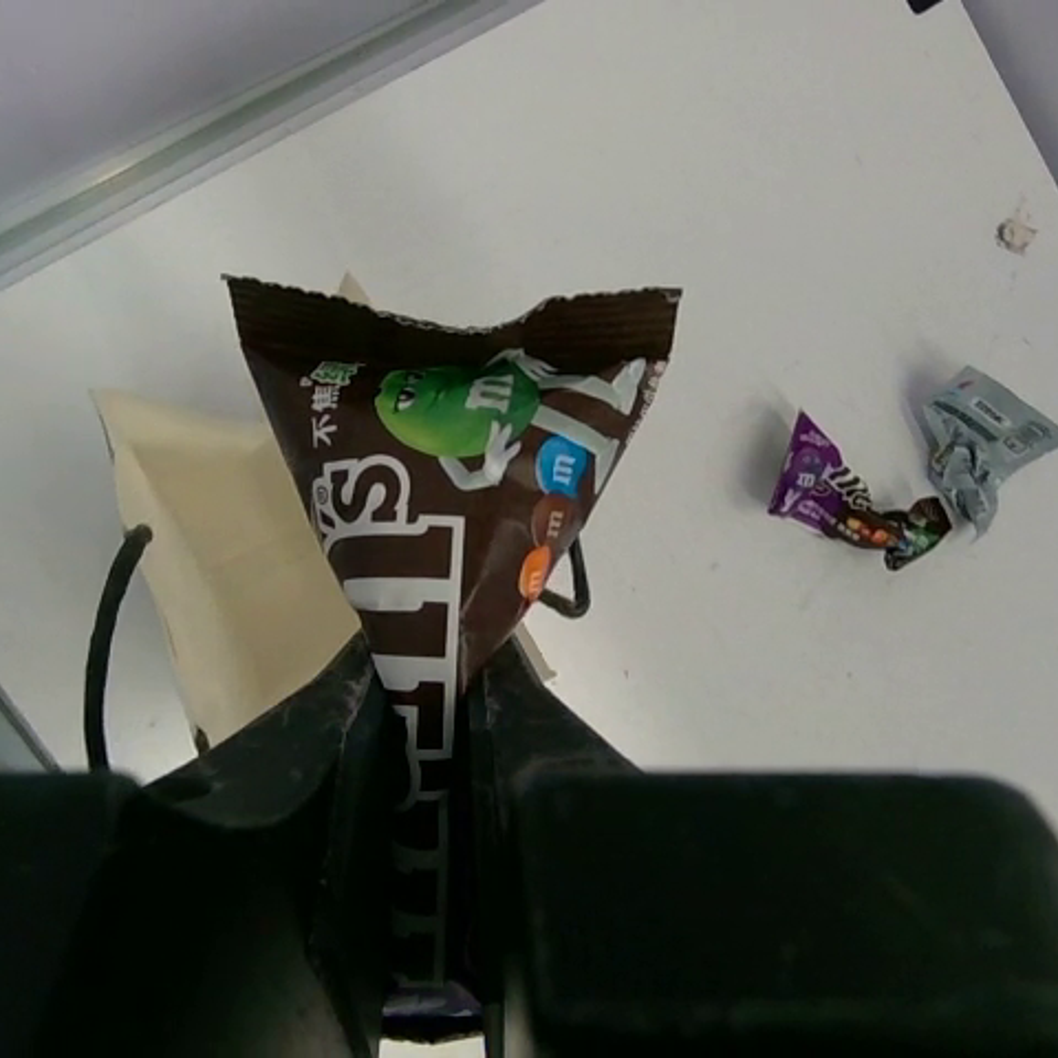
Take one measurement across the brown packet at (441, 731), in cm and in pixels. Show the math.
True size ≈ 8.6 cm
Edges: (435, 989), (451, 330)
Apparent size = √((451 − 435)² + (989 − 330)²) = 659 px
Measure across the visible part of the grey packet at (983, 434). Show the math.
True size ≈ 6.9 cm
Edges: (937, 487), (1018, 397)
Apparent size = √((1018 − 937)² + (487 − 397)²) = 121 px
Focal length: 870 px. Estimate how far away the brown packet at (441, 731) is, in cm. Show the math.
Depth = focal length × true size ÷ apparent size = 870 × 8.6 ÷ 659 = 11.4 cm
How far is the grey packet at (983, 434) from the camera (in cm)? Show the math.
Depth = focal length × true size ÷ apparent size = 870 × 6.9 ÷ 121 = 49.6 cm
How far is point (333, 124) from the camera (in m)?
0.45
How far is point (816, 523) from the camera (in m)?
0.51
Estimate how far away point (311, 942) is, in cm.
6.6
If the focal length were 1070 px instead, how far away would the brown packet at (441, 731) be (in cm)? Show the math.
Depth = focal length × true size ÷ apparent size = 1070 × 8.6 ÷ 659 = 14.0 cm
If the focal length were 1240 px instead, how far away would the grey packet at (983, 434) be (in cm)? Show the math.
Depth = focal length × true size ÷ apparent size = 1240 × 6.9 ÷ 121 = 70.7 cm
